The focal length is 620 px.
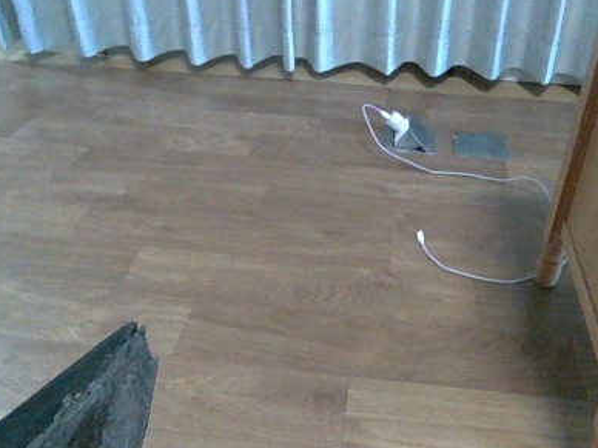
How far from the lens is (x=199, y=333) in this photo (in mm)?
895

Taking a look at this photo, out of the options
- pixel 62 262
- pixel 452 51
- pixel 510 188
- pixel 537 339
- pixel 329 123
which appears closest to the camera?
pixel 537 339

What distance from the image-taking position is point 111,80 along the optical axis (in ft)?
5.468

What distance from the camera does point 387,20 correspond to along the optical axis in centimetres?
159.3

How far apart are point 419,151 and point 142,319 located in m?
0.730

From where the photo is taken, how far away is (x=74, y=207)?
115.9 centimetres

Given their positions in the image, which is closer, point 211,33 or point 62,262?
point 62,262

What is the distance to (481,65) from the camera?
1.649 meters

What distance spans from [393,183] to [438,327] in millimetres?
416

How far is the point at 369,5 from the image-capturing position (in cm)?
161.0

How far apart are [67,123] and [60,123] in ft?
0.045

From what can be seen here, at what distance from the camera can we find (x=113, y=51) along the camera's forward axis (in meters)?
1.813

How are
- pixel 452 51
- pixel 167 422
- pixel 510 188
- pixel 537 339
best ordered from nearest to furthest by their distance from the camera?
1. pixel 167 422
2. pixel 537 339
3. pixel 510 188
4. pixel 452 51

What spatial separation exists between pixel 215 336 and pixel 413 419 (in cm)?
30.5

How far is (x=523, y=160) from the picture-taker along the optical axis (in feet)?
4.368

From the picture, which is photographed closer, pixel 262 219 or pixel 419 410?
pixel 419 410

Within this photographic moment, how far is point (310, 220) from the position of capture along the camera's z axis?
112.6cm

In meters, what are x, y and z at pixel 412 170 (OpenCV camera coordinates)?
(0.241, -0.114, 1.292)

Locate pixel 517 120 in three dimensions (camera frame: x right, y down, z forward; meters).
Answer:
(0.549, -0.260, 1.512)

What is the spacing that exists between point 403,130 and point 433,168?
0.142 meters

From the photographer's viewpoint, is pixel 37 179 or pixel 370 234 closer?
pixel 370 234

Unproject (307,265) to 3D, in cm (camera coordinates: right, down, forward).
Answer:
(1.6, 6.9, 102.0)

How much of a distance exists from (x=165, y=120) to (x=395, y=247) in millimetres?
696
